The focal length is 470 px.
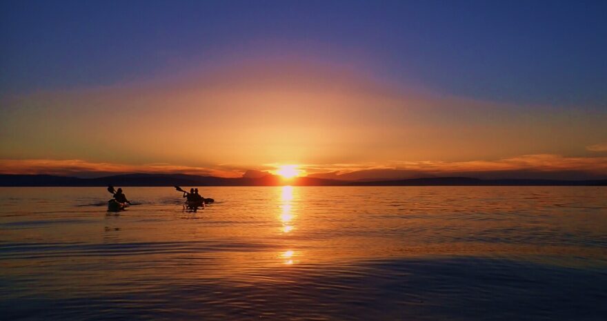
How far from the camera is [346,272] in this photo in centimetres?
1889

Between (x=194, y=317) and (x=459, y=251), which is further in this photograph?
(x=459, y=251)

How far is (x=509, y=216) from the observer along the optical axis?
1959 inches

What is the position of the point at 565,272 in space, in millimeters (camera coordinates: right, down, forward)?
(10716, 4563, 19344)

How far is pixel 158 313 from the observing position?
42.1 ft

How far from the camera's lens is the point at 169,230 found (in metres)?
35.7

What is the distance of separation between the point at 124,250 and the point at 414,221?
91.6 ft

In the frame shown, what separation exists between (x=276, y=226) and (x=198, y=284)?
2456 centimetres

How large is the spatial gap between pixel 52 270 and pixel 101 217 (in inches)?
1200

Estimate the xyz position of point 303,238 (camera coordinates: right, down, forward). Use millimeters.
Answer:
(23, 5157, 31344)

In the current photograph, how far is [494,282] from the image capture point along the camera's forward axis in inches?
680

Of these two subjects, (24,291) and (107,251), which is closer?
(24,291)

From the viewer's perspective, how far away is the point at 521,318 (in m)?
12.9

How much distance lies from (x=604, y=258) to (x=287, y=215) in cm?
3690

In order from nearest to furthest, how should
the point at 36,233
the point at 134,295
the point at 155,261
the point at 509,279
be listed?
the point at 134,295 < the point at 509,279 < the point at 155,261 < the point at 36,233

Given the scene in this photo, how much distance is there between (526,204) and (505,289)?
209ft

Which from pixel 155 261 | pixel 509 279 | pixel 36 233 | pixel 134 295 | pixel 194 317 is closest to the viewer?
pixel 194 317

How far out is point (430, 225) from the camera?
39969mm

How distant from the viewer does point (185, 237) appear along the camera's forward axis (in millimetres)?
31438

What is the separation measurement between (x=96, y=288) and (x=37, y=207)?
58200 mm

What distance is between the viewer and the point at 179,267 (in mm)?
19781

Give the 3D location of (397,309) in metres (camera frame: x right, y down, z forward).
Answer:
(2.69, 4.25, 13.52)

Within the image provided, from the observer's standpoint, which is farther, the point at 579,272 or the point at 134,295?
the point at 579,272
